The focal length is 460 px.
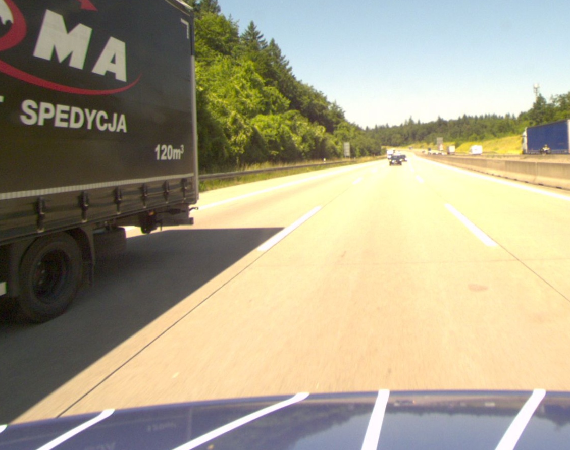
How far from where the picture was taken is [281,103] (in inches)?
2143

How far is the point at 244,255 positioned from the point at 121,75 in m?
3.53

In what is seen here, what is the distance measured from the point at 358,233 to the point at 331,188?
1271cm

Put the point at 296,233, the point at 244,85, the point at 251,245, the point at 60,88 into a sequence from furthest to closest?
the point at 244,85, the point at 296,233, the point at 251,245, the point at 60,88

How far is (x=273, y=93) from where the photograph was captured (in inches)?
2107

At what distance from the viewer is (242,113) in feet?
133

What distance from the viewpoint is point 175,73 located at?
737 cm

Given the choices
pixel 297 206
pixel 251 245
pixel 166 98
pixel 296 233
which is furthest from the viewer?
pixel 297 206

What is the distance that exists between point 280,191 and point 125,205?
1618cm

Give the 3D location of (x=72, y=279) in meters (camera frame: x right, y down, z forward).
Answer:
(-2.12, 0.52, 5.54)

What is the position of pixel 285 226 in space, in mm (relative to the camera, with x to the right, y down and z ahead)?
(94, 11, 11337)

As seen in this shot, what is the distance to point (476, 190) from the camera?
18.1 metres

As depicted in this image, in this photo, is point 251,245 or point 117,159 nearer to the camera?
point 117,159

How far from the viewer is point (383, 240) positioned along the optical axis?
8.75 m

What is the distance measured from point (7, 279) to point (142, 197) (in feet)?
6.67

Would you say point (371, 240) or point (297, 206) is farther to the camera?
point (297, 206)

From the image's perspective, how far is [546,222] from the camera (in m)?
9.53

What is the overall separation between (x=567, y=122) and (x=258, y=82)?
3269cm

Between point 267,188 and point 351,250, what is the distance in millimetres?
16446

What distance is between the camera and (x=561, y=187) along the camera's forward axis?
1609 centimetres

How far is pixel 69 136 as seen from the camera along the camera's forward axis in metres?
5.14

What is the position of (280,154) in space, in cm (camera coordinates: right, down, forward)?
(-20, -755, 4998)

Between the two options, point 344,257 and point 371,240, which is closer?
point 344,257
